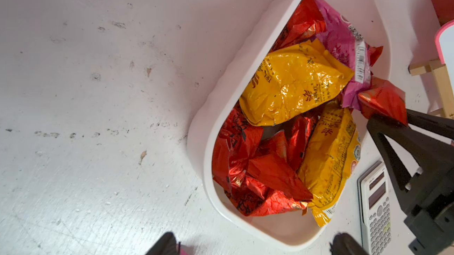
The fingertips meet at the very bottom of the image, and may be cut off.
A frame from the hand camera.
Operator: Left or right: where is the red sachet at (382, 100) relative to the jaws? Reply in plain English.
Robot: It's right for the red sachet at (382, 100).
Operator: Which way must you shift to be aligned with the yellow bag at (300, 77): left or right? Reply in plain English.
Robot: Easy: right.
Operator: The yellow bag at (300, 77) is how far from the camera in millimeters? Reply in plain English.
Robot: It's about 194 mm away.
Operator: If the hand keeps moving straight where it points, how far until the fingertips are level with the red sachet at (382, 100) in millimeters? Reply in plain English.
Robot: Roughly 133 mm.
